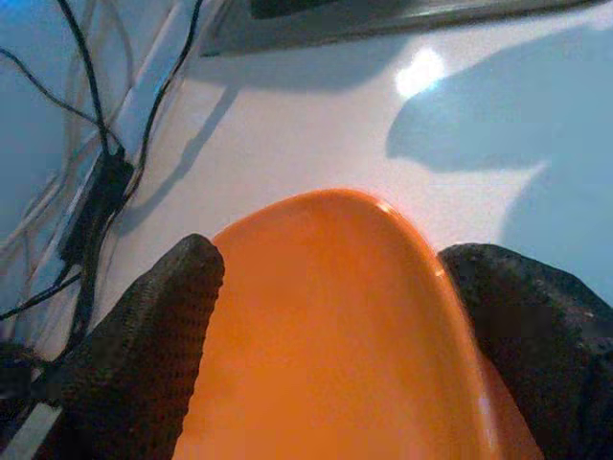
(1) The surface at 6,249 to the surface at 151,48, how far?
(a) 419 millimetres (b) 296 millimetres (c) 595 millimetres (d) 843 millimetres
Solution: (b) 296 millimetres
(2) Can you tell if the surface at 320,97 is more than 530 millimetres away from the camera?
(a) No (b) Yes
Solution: (a) No
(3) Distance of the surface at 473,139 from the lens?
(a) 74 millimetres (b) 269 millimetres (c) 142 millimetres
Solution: (c) 142 millimetres
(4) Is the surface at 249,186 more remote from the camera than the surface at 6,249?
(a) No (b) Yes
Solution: (a) No
